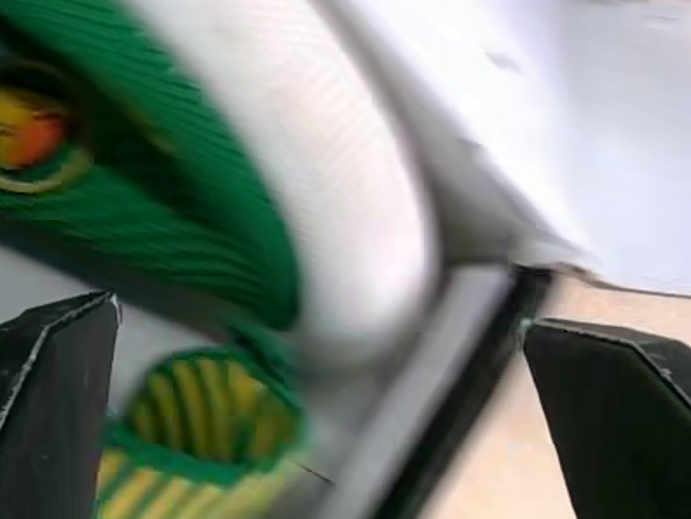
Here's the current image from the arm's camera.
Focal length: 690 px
the spot at (25, 325) camera depth: 3in
the spot at (627, 460) observed depth: 3in
the spot at (644, 435) distance from lens: 3in
camera-to-spot at (690, 373) distance: 3in
the spot at (602, 0) camera distance: 8in
the spot at (599, 427) z distance from camera: 3in
the spot at (643, 383) distance from lens: 3in
